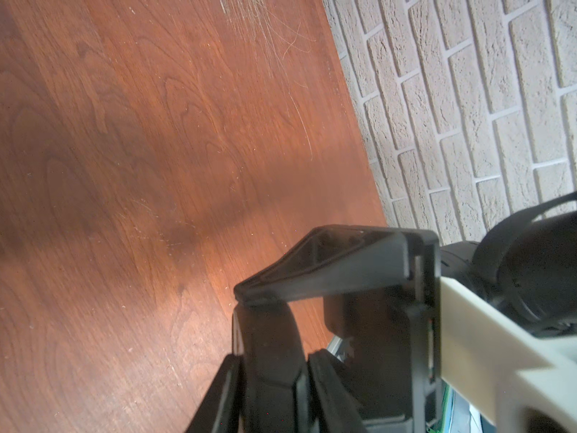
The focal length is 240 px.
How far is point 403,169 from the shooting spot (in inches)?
25.44

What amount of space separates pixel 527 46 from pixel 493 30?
61 mm

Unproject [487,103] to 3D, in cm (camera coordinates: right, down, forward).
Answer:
(39.6, -21.1, 51.4)

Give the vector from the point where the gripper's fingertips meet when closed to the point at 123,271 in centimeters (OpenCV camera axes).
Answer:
(-14.0, -0.8, 11.0)

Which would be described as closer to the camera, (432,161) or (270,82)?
(270,82)

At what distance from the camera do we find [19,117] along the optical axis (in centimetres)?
17.1

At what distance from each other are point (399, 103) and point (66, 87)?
622 mm

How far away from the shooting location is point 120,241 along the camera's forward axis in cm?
20.6

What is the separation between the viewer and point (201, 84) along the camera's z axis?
11.57 inches

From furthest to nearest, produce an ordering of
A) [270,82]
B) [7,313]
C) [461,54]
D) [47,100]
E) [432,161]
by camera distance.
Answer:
[432,161], [461,54], [270,82], [47,100], [7,313]

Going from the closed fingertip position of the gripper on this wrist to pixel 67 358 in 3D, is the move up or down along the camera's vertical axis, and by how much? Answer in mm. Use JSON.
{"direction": "down", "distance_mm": 46}

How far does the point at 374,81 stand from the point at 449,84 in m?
0.16

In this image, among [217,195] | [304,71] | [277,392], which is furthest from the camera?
[304,71]

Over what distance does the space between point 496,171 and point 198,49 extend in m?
0.61

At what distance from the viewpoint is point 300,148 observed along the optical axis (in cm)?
42.4

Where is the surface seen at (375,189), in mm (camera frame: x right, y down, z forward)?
(220, -64, 636)

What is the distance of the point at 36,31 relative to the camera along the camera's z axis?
0.613 feet

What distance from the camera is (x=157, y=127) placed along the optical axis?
0.806ft

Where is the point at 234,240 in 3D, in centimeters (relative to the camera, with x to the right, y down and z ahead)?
(-6.7, 2.8, 29.2)

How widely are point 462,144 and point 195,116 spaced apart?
22.29 inches

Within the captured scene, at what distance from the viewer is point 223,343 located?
0.856ft

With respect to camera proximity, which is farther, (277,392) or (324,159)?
(324,159)

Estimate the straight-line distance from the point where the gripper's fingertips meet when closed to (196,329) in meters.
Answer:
0.18

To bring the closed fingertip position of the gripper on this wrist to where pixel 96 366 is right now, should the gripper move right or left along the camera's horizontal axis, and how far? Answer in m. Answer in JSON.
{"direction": "left", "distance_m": 0.146}

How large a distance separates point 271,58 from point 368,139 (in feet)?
1.17

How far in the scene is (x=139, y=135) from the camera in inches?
9.10

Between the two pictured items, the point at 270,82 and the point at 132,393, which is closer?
the point at 132,393
